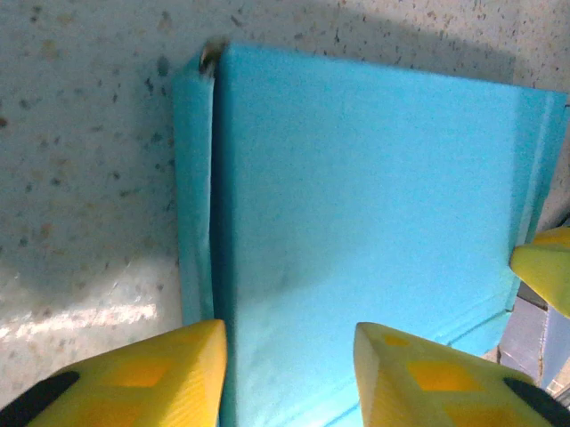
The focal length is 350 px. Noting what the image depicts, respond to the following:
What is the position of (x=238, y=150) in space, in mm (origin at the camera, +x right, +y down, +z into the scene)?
(-11, -14, 78)

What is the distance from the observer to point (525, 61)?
199mm

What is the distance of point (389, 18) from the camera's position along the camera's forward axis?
13.5cm

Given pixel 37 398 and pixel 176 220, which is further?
pixel 176 220

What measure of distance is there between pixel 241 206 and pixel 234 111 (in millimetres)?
22

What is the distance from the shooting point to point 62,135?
0.09 m

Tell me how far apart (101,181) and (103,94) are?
0.02 metres

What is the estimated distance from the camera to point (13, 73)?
3.14 inches

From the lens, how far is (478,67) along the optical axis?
175 millimetres

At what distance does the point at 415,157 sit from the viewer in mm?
113

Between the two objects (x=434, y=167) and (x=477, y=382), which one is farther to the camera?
(x=434, y=167)

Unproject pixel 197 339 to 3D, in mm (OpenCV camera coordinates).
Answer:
(-20, 28, 78)

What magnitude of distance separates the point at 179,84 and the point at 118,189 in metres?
0.03

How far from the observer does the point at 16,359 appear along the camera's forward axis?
0.319ft

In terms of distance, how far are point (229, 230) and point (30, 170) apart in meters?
0.05

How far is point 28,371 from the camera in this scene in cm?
10.0

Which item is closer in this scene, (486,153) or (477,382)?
(477,382)

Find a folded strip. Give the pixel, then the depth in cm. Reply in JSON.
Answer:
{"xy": [194, 196], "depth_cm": 8.3}
